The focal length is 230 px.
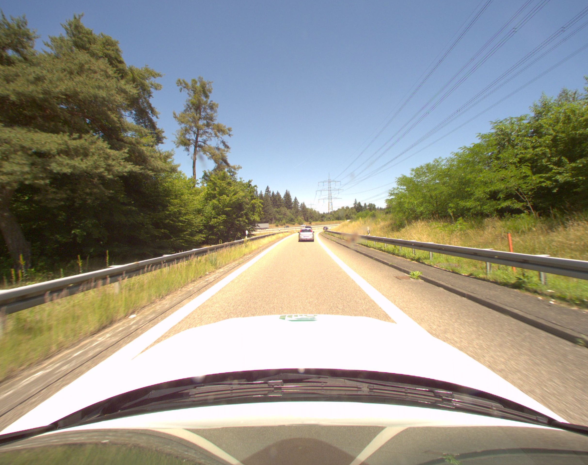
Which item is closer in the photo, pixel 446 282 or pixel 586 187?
pixel 446 282

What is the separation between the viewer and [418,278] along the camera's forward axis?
6.81m

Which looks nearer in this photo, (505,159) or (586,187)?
(586,187)

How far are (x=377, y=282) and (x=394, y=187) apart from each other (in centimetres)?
1867

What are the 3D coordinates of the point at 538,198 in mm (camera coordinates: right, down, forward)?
(12808, -1729, 12129)

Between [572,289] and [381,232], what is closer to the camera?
[572,289]

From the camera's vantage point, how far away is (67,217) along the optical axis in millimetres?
9730

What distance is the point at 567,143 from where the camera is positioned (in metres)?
11.3

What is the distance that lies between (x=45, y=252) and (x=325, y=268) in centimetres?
1104

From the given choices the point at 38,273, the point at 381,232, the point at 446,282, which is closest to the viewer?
the point at 446,282

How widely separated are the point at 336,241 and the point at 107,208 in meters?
18.2

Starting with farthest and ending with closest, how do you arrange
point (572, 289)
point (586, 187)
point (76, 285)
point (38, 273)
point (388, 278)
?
point (586, 187), point (38, 273), point (388, 278), point (572, 289), point (76, 285)

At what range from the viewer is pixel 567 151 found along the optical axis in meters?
11.4

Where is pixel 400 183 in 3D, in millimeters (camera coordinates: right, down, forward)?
(11120, -5008, 24255)

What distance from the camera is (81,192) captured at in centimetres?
906

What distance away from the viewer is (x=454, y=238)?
11566mm

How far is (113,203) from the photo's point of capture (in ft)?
34.6

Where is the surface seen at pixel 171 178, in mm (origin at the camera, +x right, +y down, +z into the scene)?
(-7776, -3400, 14864)

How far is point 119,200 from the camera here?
409 inches

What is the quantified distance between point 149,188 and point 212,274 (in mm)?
9246

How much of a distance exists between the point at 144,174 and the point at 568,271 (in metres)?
13.1

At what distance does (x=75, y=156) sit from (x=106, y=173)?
0.90 meters

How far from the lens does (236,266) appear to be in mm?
9321
